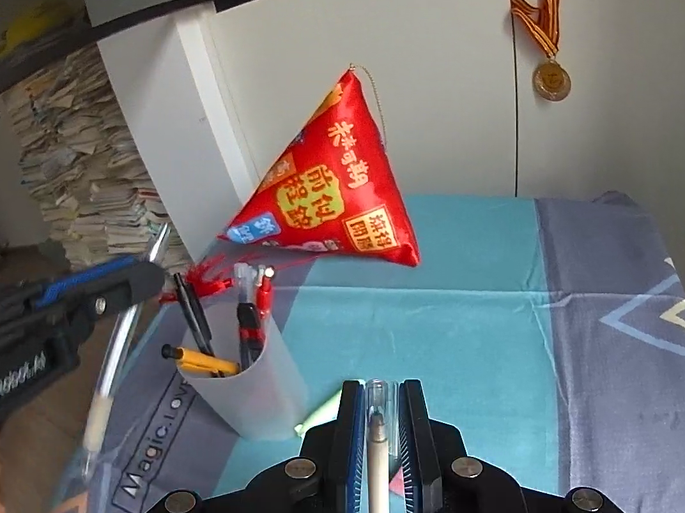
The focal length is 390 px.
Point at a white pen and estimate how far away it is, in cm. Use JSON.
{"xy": [377, 448], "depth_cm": 11.0}
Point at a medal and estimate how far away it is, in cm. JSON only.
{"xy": [551, 82], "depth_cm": 51.0}
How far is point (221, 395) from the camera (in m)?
0.241
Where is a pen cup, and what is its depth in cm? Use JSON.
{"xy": [261, 402], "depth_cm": 25.4}
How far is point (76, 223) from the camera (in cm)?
113.8
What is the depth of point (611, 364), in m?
0.286
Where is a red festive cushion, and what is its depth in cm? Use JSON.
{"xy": [328, 194], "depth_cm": 36.9}
